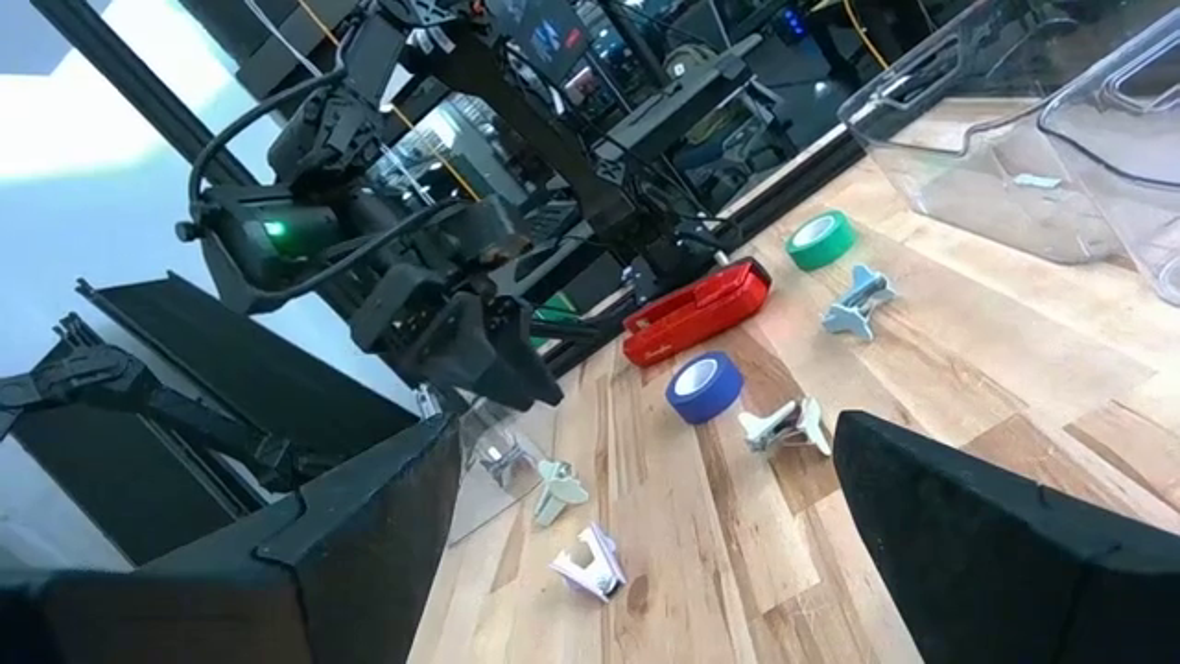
Query: Not the length, the width: how wide is the green tape roll seen at (821, 240)?
A: 59 mm
B: 38 mm
C: 89 mm
D: 25 mm
Result: A
Query: how far is the red stapler seen at (714, 303) from the green tape roll seen at (821, 240) in real life
A: 64 mm
B: 113 mm
C: 200 mm
Result: B
Query: Okay, and how long is the red stapler seen at (714, 303)?
A: 105 mm
B: 170 mm
C: 274 mm
Result: B
